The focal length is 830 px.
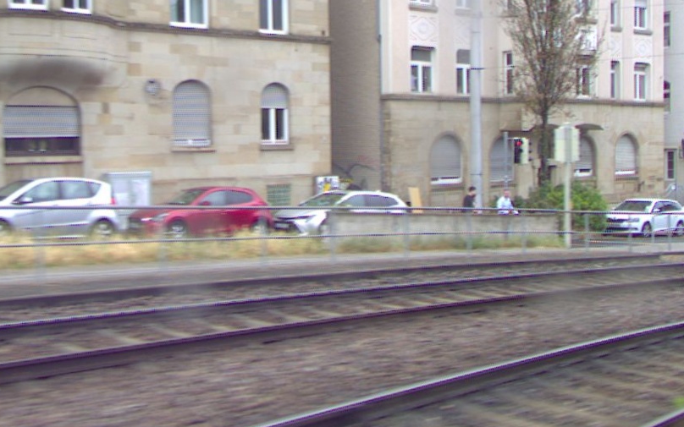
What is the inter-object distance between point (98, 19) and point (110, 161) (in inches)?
156

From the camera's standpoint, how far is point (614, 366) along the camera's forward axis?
28.6 ft

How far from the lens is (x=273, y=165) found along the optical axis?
2806cm

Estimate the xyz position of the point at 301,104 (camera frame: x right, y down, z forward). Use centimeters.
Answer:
(-141, -361, 2885)

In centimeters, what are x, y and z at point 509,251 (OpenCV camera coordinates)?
(348, 77, 1912)

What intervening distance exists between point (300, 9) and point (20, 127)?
10.8 meters

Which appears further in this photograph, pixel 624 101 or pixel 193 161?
pixel 624 101

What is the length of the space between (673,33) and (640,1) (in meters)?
4.34

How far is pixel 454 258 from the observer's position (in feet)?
54.0

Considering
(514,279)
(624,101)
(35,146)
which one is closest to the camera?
(514,279)

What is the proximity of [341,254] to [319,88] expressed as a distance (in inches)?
538

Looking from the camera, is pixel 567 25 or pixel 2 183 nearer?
pixel 2 183

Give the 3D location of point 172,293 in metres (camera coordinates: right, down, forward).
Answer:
(-2.14, 0.98, 10.43)

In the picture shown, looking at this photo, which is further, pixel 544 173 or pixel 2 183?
pixel 544 173

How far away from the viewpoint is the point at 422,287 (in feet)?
44.9

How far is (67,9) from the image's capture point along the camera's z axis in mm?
21696

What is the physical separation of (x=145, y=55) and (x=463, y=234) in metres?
10.7

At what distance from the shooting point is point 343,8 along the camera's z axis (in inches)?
1291

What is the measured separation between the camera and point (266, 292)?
37.9ft

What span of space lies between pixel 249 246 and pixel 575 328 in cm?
683

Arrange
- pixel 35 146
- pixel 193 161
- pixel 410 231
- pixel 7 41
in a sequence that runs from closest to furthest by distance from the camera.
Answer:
pixel 410 231
pixel 7 41
pixel 35 146
pixel 193 161

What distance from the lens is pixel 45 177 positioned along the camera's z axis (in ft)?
73.6

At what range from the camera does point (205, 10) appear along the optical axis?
26012 millimetres
